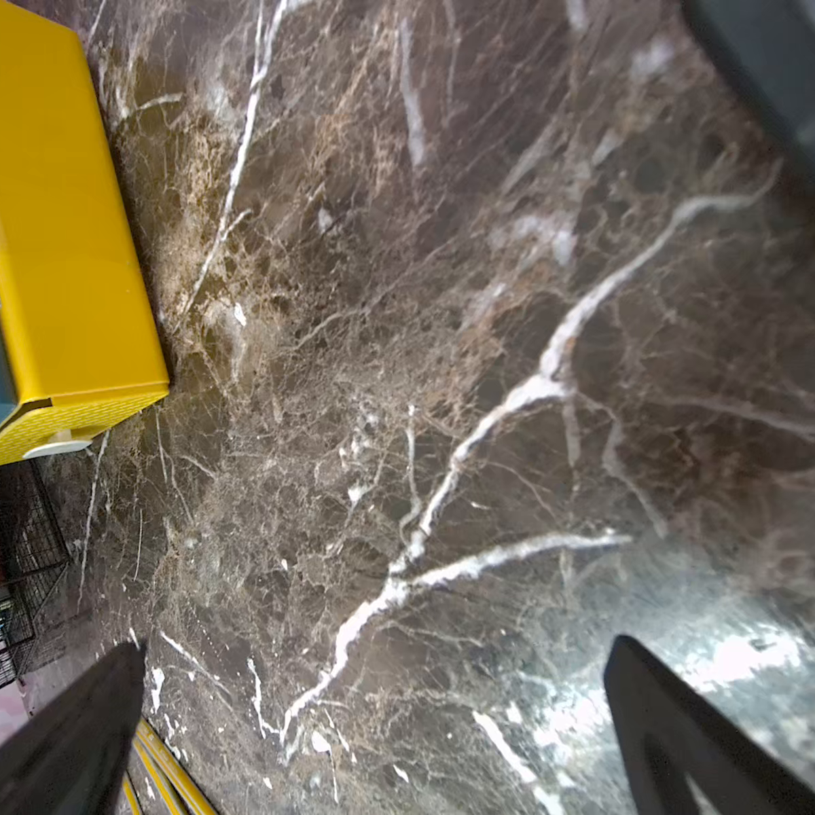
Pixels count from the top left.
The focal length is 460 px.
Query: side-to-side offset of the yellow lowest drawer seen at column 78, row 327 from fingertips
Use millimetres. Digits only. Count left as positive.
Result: +154
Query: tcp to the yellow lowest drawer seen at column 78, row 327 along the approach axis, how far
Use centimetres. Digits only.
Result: 17.0
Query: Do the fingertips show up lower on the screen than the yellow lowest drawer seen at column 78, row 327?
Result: yes
